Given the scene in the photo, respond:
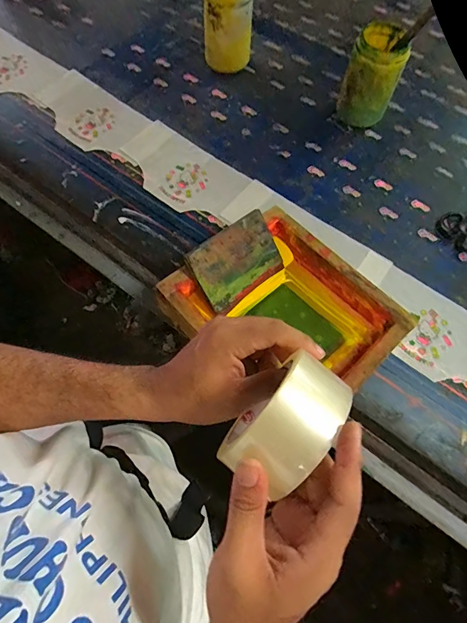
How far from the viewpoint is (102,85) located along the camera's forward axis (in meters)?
0.797

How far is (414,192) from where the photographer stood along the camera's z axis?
722 millimetres

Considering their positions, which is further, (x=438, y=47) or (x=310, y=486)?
(x=438, y=47)

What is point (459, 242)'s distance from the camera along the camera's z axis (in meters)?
0.668

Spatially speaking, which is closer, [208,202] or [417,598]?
[208,202]

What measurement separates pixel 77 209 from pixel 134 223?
103 millimetres

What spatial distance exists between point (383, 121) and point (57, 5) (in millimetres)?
803

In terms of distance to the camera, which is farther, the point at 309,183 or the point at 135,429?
the point at 309,183

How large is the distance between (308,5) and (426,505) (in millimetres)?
1165

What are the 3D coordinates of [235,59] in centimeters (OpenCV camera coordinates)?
(0.5, -53.4, 82.1)

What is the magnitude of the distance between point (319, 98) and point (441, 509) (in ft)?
2.636

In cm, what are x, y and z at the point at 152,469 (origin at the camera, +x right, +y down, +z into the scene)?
(-9.8, 19.1, 46.8)

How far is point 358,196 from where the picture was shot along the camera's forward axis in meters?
0.710

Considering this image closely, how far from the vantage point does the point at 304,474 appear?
24.5cm

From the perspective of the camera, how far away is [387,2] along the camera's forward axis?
39.41 inches

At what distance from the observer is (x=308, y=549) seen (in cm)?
23.0

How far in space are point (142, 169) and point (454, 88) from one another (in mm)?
716

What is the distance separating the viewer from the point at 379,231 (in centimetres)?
68.4

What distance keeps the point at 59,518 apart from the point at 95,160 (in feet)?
2.076

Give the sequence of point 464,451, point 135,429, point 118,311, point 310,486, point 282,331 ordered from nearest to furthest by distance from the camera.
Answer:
point 310,486 < point 282,331 < point 464,451 < point 135,429 < point 118,311

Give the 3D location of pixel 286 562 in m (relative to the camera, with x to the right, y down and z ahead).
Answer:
(0.032, 0.150, 0.232)

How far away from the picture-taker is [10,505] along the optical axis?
24.7 centimetres

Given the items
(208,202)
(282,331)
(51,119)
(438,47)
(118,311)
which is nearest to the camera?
(282,331)
